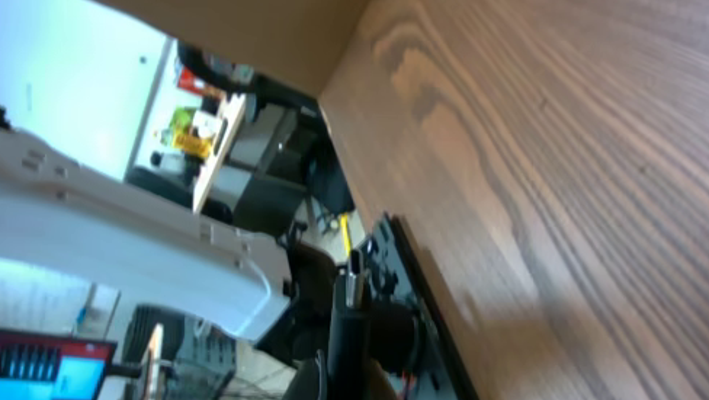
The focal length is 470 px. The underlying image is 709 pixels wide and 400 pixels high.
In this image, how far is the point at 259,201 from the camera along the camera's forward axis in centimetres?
289.7

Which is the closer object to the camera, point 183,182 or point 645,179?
point 645,179

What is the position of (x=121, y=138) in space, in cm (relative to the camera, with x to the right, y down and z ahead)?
(-132.9, -34.6, 264.5)

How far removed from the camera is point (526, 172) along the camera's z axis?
0.383 m

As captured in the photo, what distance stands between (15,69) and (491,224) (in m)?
2.784

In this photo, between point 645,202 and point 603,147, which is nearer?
point 645,202

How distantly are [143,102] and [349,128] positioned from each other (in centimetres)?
227.5

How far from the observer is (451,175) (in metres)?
0.466

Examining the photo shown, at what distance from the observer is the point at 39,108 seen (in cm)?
246.2

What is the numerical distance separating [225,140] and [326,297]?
1919 mm

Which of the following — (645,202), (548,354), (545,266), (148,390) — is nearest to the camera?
(645,202)

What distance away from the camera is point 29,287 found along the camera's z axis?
299.1cm

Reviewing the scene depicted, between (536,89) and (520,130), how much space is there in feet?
0.117

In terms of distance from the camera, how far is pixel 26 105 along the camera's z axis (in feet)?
7.996

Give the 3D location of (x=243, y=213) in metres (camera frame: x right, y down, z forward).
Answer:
(-0.691, 0.083, 2.909)

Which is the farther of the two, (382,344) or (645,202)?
(382,344)

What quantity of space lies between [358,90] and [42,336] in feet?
4.539

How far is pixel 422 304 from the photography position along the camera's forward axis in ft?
1.365

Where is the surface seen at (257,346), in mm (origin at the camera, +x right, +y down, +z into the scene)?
(-68, 103, 328)

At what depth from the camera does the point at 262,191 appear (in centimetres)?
286.7

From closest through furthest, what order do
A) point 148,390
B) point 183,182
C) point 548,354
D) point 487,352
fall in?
point 548,354
point 487,352
point 148,390
point 183,182

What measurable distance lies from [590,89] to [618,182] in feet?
0.262

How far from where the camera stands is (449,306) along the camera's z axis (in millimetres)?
421
